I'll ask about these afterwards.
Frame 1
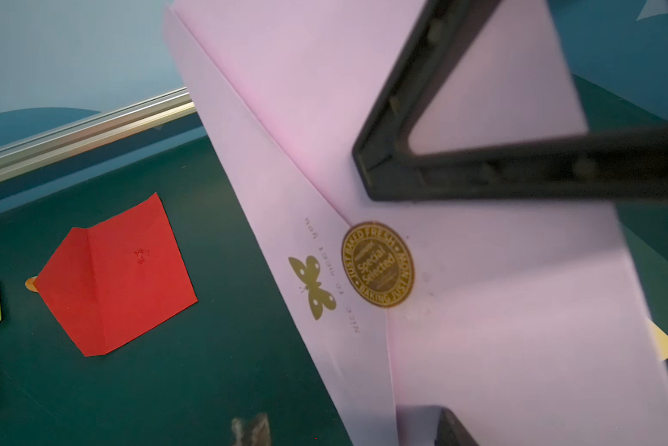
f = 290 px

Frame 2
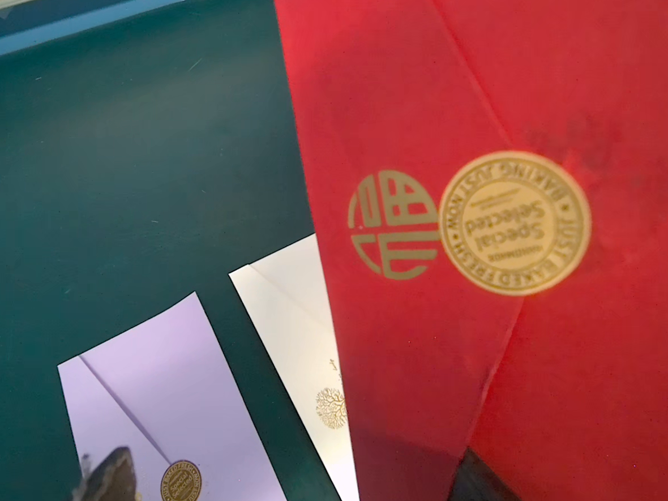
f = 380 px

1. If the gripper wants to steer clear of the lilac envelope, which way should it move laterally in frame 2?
Right.
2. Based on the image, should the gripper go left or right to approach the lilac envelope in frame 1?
Right.
